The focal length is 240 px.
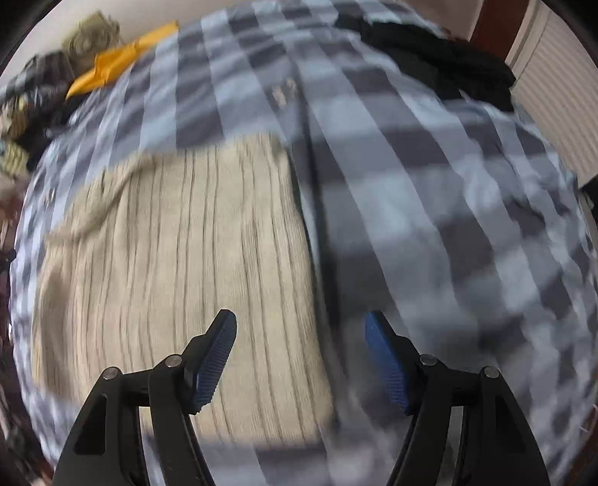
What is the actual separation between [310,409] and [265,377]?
4.7 cm

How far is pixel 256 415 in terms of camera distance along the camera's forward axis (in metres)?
0.156

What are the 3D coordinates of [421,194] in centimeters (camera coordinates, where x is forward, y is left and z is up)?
(20.6, -11.9, 4.9)

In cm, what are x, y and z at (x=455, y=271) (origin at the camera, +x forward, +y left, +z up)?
(17.9, -14.3, -2.4)

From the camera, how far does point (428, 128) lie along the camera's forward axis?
0.751ft

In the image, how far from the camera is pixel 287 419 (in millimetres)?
155

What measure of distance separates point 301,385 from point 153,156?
297mm

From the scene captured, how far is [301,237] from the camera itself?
7.84 inches

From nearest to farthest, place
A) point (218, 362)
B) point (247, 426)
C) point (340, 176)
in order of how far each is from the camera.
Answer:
1. point (218, 362)
2. point (247, 426)
3. point (340, 176)

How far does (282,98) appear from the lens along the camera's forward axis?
0.834 feet

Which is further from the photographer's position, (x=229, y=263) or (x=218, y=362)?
(x=229, y=263)

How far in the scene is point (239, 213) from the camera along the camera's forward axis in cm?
20.6

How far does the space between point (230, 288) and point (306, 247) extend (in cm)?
7.2

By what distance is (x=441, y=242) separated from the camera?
7.45 inches

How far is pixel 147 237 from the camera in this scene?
0.658 feet

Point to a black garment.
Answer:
(433,56)

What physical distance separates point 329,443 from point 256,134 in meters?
0.317

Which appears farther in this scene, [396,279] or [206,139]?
[206,139]
